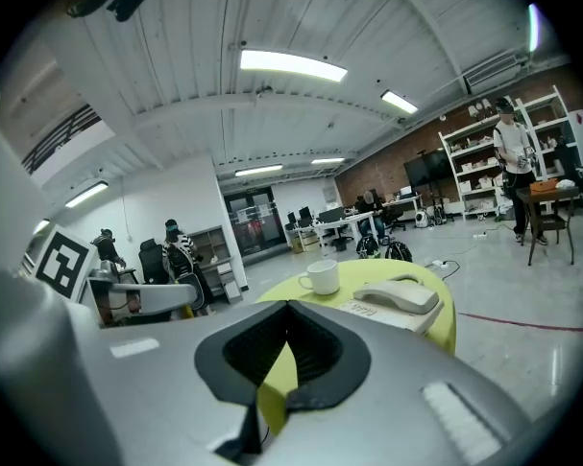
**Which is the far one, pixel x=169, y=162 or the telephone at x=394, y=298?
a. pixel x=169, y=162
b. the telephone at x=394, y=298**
a. pixel x=169, y=162

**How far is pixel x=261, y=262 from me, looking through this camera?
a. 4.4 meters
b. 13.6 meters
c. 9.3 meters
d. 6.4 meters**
a. 4.4 meters

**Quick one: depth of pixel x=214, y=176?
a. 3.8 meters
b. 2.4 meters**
b. 2.4 meters

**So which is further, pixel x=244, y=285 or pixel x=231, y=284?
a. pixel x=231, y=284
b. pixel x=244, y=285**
b. pixel x=244, y=285

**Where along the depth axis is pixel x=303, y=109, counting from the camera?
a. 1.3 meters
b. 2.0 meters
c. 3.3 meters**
b. 2.0 meters

